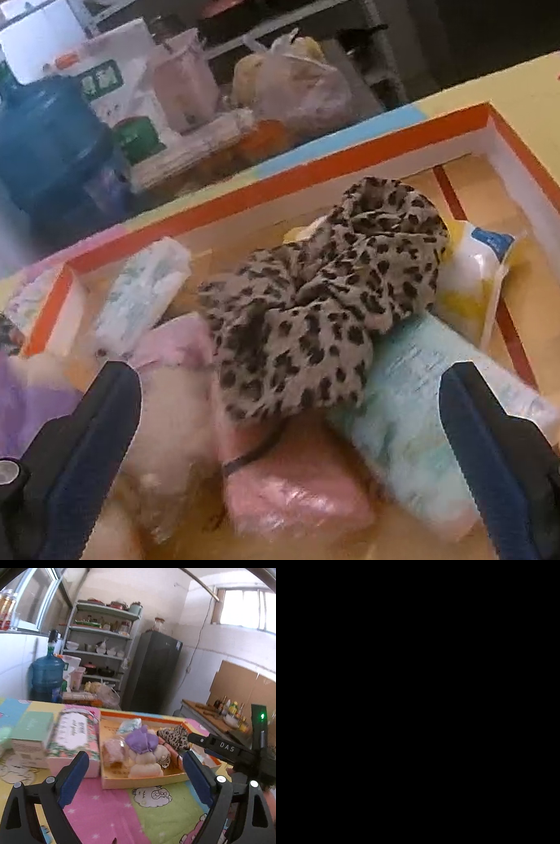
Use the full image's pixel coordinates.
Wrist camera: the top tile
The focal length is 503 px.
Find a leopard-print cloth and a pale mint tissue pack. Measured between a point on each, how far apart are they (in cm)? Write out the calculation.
Leopard-print cloth: at (330, 298), depth ≈ 16.2 cm
Pale mint tissue pack: at (419, 412), depth ≈ 14.3 cm
Difference in the image plane ≈ 4.3 cm
Depth difference = 16.2 - 14.3 = 1.9 cm
Total distance = √(difference in the image plane² + depth difference²) = √(4.3² + 1.9²) = 4.7 cm
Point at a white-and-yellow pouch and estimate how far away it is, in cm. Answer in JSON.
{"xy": [476, 270], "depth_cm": 17.9}
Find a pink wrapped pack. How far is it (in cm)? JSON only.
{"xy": [297, 494], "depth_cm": 14.0}
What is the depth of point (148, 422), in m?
0.169
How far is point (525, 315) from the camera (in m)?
0.188
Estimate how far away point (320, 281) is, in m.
0.167
